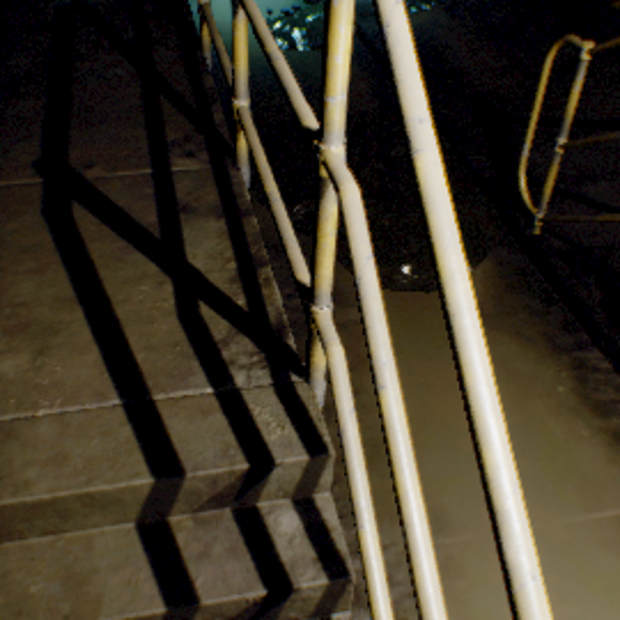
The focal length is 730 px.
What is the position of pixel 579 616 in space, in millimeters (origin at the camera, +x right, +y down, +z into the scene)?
(942, 1076, 2675)

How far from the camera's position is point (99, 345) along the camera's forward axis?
7.13ft

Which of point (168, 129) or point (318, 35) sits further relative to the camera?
point (318, 35)

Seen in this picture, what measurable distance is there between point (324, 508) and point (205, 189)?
1416 mm

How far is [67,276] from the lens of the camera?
2.42 meters

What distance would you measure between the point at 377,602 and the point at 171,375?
838 millimetres

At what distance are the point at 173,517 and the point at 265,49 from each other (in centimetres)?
133

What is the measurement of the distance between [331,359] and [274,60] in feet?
2.79

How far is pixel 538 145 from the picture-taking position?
501 cm

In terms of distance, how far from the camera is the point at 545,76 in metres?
3.97

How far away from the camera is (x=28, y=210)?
2.71 m

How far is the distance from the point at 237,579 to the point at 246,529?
142 mm

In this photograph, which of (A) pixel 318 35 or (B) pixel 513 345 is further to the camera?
(A) pixel 318 35

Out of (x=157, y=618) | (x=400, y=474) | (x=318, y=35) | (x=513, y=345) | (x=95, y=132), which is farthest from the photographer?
(x=318, y=35)

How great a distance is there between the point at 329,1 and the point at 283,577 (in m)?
1.33

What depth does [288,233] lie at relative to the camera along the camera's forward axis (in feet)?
7.14

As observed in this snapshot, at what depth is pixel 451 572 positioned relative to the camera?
9.10 ft

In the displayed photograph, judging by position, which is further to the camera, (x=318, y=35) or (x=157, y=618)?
(x=318, y=35)

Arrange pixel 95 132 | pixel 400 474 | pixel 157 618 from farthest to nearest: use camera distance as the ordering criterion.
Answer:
pixel 95 132
pixel 157 618
pixel 400 474

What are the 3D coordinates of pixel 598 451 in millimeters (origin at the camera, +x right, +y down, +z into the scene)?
(1229, 602, 3249)

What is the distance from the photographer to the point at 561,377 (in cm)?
358

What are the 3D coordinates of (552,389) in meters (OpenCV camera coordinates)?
(1.12, 0.36, 3.52)

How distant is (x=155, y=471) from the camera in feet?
6.04
